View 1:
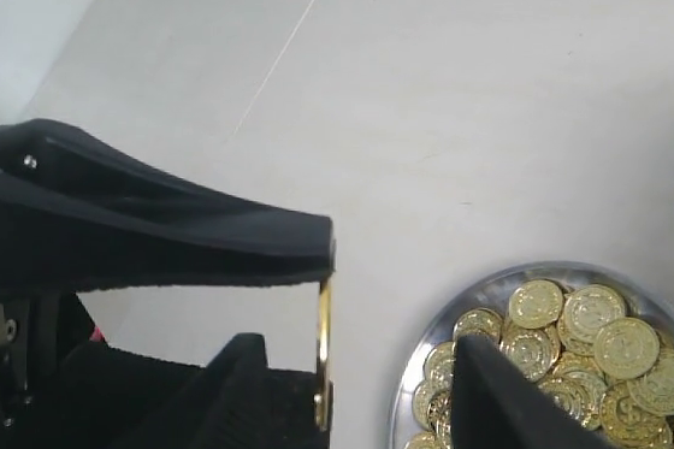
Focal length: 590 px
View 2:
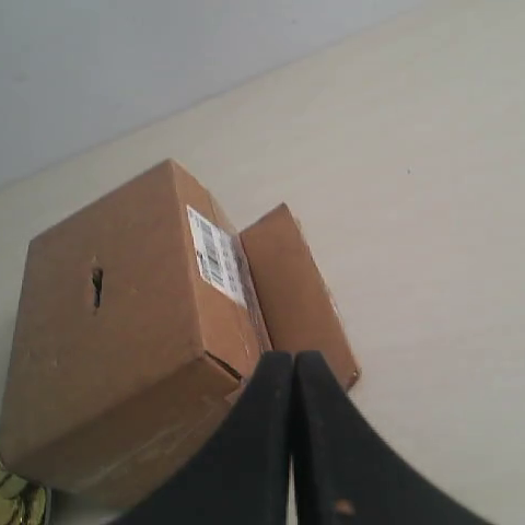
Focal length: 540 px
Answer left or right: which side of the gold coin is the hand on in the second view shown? right
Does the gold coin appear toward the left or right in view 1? right
